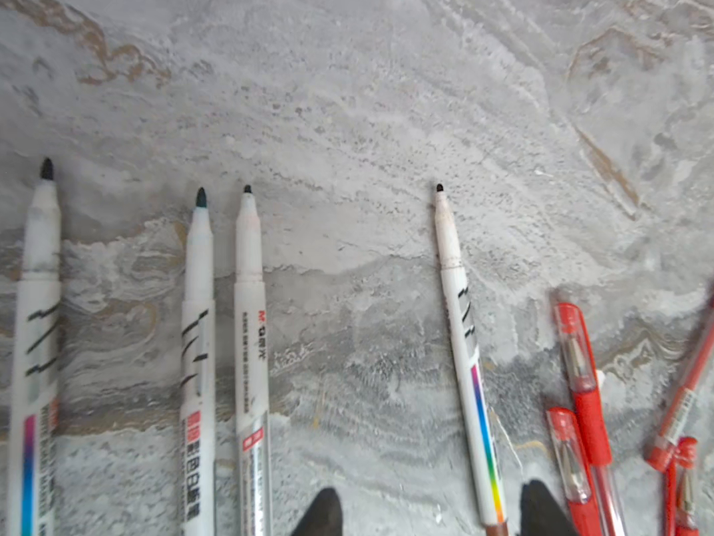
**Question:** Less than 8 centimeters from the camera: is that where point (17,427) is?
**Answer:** No.

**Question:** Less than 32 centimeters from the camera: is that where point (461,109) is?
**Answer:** Yes.

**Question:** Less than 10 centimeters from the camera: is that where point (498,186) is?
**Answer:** No.

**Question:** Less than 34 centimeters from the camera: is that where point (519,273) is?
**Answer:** Yes.

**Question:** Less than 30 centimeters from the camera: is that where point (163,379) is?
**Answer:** Yes.

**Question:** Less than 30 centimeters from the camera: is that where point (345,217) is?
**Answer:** Yes.

